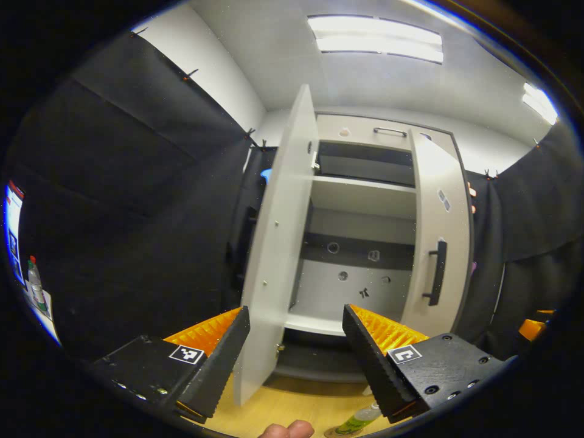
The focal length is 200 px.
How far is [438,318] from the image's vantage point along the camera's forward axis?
294mm

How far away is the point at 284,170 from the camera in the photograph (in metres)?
0.25

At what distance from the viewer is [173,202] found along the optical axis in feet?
2.44

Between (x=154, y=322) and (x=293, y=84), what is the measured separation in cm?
261.3

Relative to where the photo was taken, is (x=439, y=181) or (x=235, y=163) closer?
(x=439, y=181)

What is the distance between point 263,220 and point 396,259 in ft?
1.97

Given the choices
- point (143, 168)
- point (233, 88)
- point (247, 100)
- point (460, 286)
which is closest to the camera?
point (460, 286)

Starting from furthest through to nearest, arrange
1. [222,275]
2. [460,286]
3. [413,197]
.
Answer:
[222,275]
[413,197]
[460,286]

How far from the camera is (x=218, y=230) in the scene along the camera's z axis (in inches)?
41.42

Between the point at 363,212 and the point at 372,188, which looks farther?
the point at 363,212

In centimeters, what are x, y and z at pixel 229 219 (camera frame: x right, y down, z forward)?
(-38.1, 0.5, 116.0)

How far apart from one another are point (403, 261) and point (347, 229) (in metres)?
0.26

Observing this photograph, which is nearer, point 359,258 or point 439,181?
point 439,181

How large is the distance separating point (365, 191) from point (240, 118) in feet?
6.29

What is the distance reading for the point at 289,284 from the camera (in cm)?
38.4

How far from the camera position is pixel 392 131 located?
51.1 cm

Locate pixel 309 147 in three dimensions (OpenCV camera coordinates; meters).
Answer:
(0.037, -0.180, 0.410)

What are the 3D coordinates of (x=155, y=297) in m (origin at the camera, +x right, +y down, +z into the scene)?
(-0.598, 0.379, 0.630)

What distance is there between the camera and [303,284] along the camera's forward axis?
672mm

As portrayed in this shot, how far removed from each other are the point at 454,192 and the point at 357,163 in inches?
13.83

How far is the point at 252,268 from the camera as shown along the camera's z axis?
0.20 metres

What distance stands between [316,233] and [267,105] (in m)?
2.38

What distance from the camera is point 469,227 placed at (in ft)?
1.14
